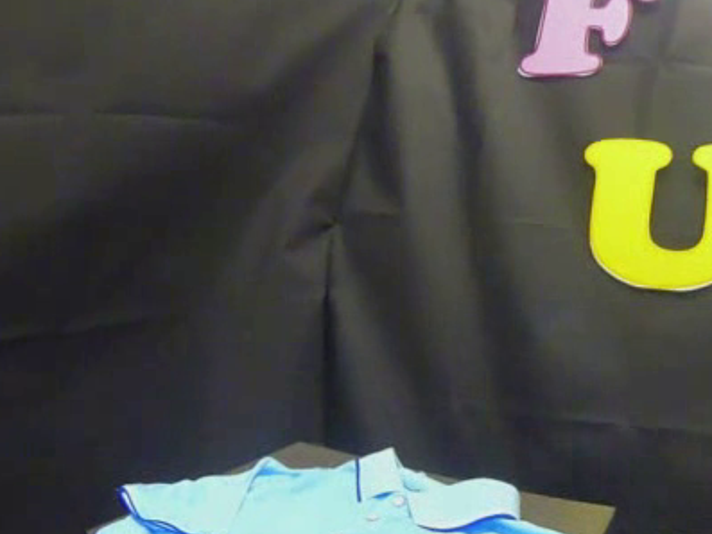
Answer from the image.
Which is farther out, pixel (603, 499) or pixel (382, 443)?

Pixel (382, 443).

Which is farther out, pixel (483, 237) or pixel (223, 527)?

Pixel (483, 237).

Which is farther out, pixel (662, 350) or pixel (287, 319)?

Pixel (287, 319).

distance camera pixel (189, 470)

~38.9 inches.

